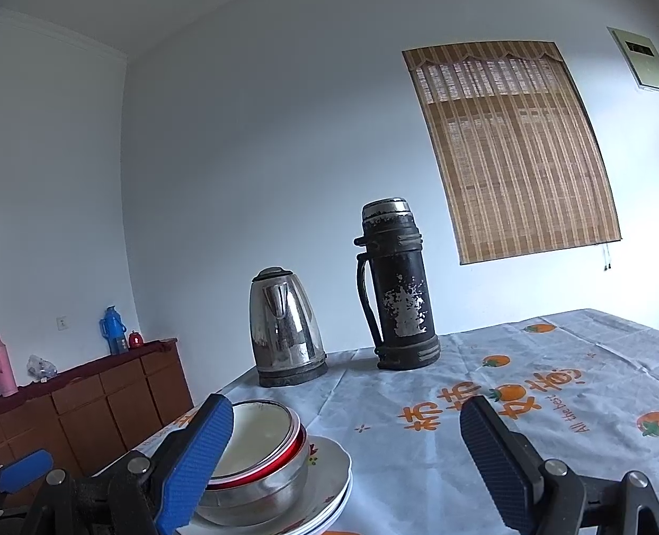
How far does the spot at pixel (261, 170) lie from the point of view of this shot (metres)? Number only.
2.14

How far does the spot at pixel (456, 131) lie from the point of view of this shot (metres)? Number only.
1.83

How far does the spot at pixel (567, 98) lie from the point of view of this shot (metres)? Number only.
1.58

